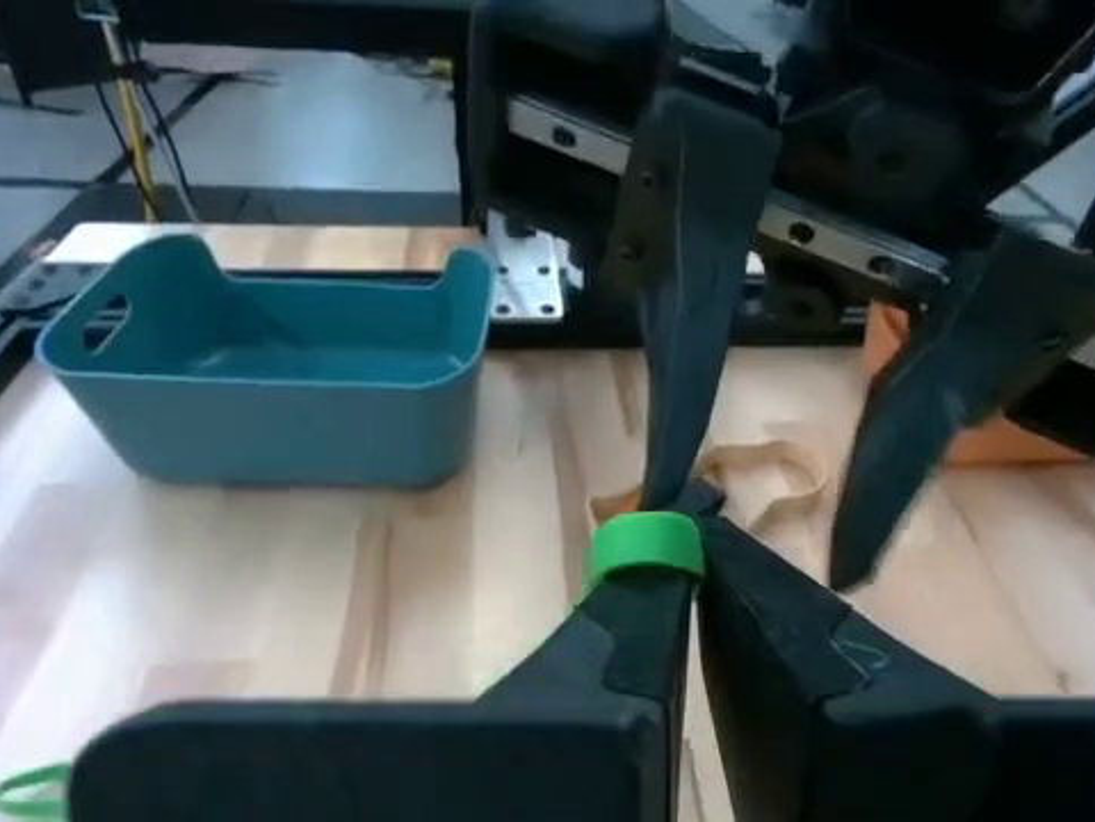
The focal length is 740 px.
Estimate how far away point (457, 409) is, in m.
0.366
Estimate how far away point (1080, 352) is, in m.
0.171
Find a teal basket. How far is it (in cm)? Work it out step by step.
Pixel: (302, 418)
Edges: (37, 352), (476, 374)
Size in the image = √((476 − 37)² + (374 − 352)²) = 440 px
Physical size ≈ 20.0 cm
Distance from the camera = focal length × physical size ÷ size in the image = 740 × 20.0 ÷ 440 = 33.6 cm
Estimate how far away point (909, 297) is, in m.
0.175
